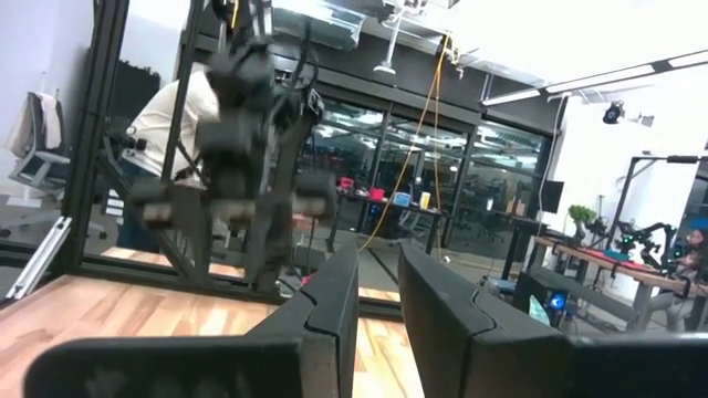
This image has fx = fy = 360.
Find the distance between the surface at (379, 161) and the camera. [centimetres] 474.5 centimetres
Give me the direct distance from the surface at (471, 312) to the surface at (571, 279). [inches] 149.3 inches
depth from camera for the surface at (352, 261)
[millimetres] 92 millimetres
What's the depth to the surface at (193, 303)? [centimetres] 65.9 centimetres
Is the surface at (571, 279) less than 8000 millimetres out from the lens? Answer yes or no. yes
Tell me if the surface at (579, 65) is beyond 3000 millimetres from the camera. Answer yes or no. yes
